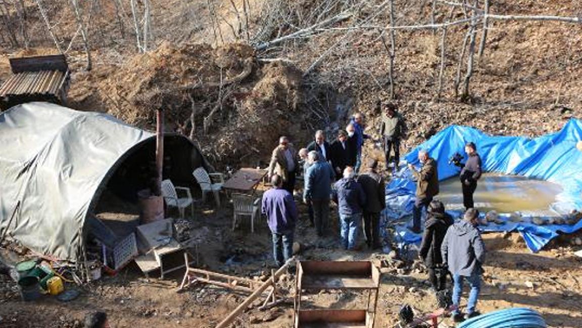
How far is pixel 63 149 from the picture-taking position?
32.0ft

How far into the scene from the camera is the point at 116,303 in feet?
27.2

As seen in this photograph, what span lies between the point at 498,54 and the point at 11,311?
13284 millimetres

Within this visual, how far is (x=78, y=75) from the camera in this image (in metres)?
15.8

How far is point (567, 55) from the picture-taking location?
14883 mm

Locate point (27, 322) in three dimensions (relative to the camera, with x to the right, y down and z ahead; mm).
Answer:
(-3720, 2232, 7809)

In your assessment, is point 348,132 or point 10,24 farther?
point 10,24

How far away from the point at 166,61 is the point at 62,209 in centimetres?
586

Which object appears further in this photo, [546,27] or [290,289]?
[546,27]

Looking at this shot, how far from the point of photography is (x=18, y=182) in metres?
9.85

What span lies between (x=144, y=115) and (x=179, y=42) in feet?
23.9

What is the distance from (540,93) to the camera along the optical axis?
1376cm

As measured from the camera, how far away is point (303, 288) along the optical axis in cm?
682

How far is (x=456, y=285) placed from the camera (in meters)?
7.35

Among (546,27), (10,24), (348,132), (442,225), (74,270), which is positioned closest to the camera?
(442,225)

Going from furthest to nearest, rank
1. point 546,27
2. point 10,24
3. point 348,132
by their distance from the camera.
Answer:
point 10,24 → point 546,27 → point 348,132

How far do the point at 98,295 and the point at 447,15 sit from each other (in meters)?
13.0

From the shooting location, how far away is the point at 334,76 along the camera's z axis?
14430 millimetres

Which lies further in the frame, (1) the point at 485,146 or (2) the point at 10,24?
(2) the point at 10,24

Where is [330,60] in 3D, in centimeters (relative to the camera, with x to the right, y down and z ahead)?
(109, -287, 1539)

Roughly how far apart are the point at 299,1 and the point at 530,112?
25.7 ft

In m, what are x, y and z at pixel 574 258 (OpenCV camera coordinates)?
(4.51, 1.51, 8.82)

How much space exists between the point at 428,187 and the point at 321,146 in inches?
89.5
